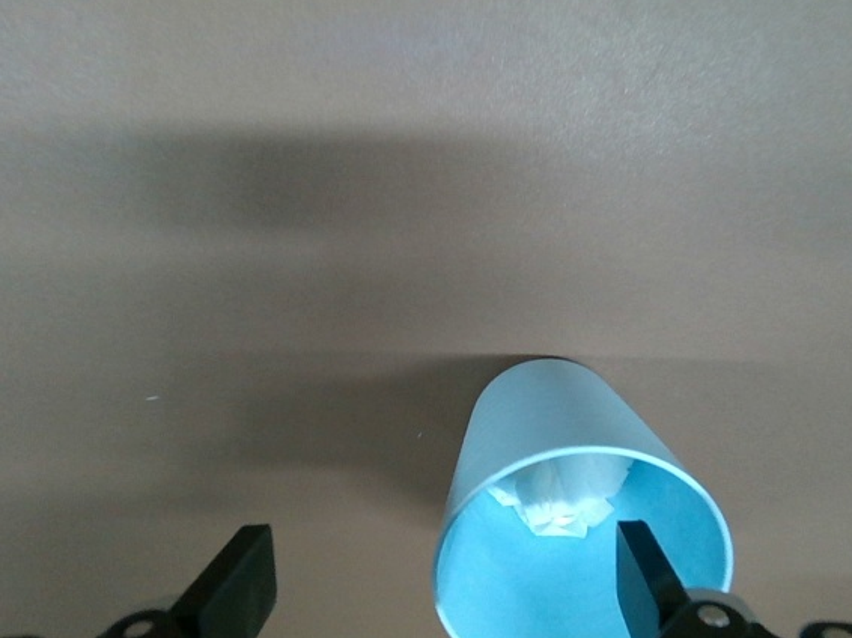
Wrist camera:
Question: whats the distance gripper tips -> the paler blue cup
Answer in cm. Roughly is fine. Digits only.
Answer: 4

